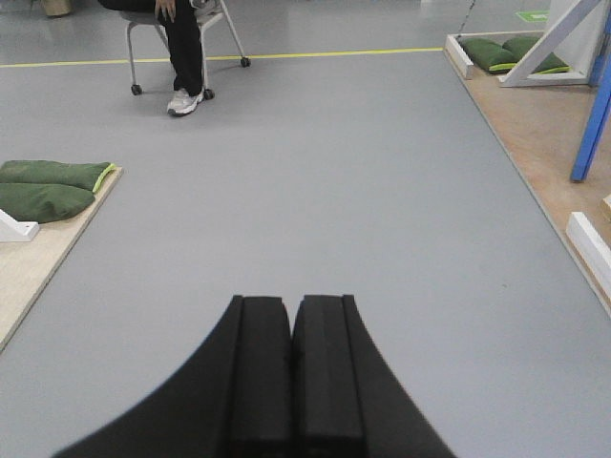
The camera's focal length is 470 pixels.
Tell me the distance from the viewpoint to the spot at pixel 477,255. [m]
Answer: Approximately 1.43 meters.
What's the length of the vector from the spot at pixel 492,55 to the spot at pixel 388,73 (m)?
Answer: Approximately 0.55 meters.
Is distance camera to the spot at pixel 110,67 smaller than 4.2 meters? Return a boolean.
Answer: True
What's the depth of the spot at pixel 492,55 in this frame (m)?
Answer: Approximately 2.57 meters.
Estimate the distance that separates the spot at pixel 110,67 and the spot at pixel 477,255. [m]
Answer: Approximately 2.66 meters.
